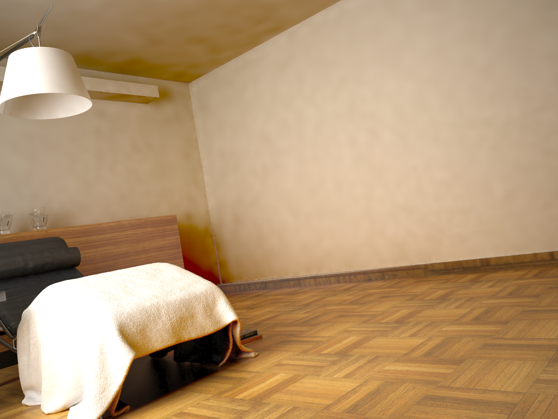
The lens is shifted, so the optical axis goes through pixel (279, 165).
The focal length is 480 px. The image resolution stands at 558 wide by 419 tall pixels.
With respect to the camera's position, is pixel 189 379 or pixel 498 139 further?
pixel 498 139

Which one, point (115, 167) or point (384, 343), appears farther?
point (115, 167)

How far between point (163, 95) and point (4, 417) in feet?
12.7

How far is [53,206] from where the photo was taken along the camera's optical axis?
14.0ft

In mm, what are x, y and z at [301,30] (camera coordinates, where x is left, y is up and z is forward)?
(-217, 1295, 4614)

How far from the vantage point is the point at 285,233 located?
4793 mm

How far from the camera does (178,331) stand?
1974mm

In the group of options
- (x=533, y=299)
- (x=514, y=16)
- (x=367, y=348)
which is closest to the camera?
(x=367, y=348)

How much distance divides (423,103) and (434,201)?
0.77 meters

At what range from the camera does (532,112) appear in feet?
10.8

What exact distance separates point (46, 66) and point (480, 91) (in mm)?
2866

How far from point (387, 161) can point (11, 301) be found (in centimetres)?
287

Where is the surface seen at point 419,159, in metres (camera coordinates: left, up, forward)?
(-1.13, 0.06, 3.85)

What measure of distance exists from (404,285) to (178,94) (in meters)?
3.39

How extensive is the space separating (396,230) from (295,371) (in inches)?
89.9

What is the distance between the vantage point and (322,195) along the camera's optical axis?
4.49 meters

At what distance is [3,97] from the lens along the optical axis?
7.72ft

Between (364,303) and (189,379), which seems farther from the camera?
(364,303)

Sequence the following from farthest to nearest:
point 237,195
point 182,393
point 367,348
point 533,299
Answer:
1. point 237,195
2. point 533,299
3. point 367,348
4. point 182,393

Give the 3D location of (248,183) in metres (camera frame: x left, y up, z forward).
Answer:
(0.32, -0.19, 5.12)

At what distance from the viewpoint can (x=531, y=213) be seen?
131 inches

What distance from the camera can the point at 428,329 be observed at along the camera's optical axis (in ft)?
7.17

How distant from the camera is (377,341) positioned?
2138 mm
